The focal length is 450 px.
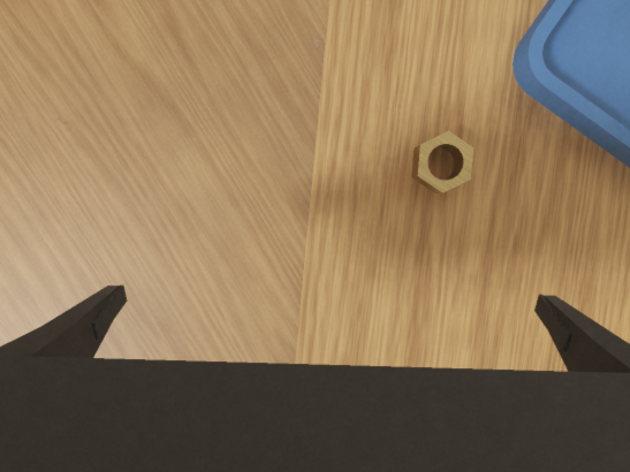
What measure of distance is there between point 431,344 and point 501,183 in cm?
6.8

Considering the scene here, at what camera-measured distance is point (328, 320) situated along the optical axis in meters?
0.175

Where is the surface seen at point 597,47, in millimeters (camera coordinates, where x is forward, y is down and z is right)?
(165, -69, 104)

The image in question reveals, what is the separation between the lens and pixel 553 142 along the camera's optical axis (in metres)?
0.171

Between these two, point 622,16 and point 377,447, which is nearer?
point 377,447

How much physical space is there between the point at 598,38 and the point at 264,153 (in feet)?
0.427

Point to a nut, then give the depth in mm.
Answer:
(458, 157), 165 mm

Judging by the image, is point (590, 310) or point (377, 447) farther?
point (590, 310)

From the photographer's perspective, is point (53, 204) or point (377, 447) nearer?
point (377, 447)

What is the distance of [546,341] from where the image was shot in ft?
0.579

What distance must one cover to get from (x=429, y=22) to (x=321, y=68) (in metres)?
0.043

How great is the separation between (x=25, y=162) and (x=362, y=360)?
151mm

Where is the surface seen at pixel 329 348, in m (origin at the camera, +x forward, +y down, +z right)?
(0.176, 0.044, 0.006)

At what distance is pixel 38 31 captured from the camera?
0.168m

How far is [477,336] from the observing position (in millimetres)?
176

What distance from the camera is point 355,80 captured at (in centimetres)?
16.8

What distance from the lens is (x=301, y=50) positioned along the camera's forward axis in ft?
0.554

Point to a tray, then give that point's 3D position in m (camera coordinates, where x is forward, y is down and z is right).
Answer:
(614, 63), at (0.166, -0.063, 0.111)

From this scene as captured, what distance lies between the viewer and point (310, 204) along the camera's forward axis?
172mm
